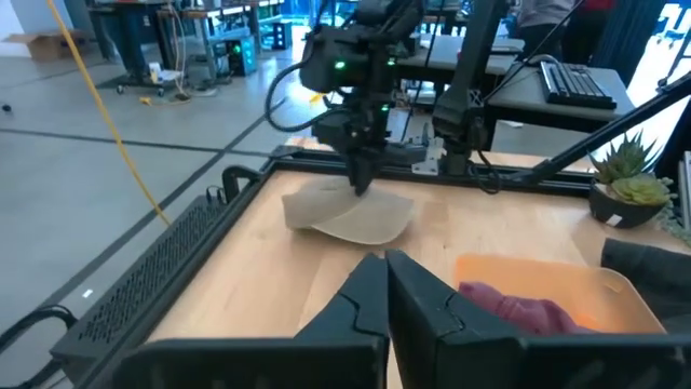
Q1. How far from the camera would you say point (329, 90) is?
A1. ~0.425 metres

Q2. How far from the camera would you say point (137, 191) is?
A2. ~2.337 metres

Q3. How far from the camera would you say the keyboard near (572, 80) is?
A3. ~1.022 metres

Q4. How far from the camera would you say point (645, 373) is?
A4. ~0.035 metres

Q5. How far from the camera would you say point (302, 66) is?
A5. ~0.420 metres

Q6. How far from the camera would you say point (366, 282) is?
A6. ~0.080 metres

